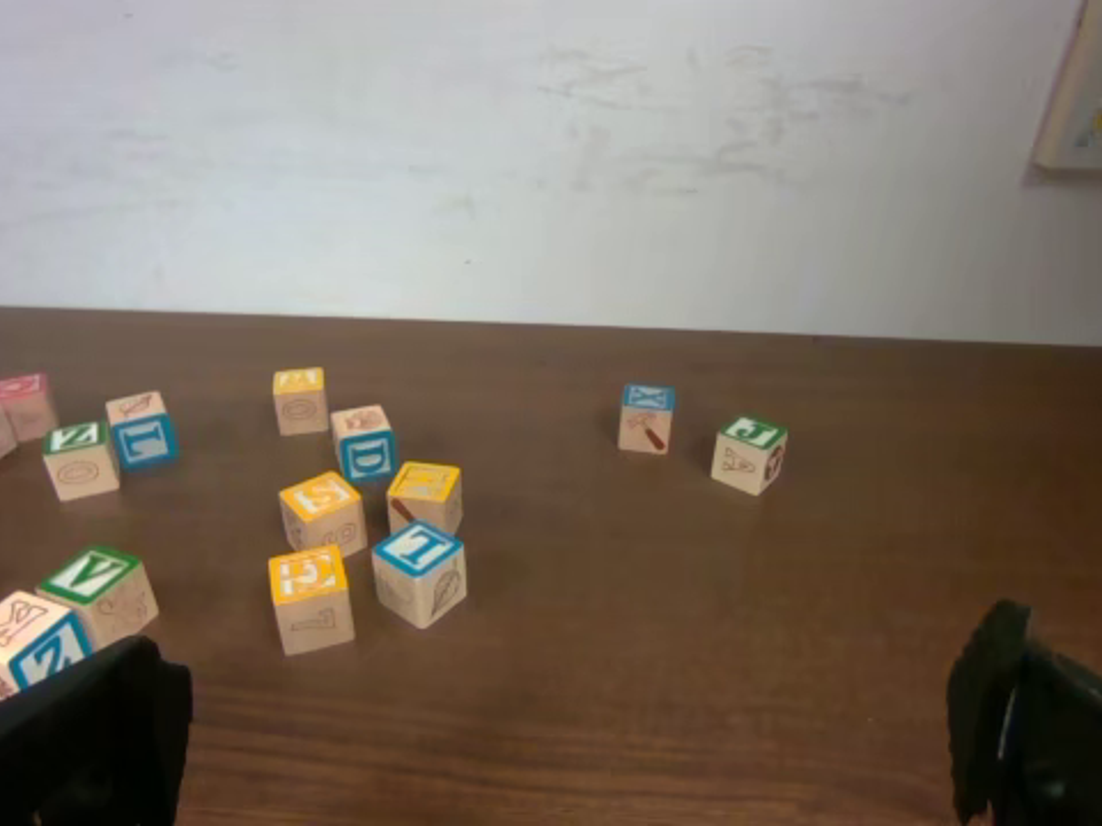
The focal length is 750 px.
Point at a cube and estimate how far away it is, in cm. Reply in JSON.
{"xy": [311, 583], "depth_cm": 31.0}
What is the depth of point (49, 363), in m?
0.556
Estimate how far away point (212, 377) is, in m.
0.537
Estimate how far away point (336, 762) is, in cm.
27.2
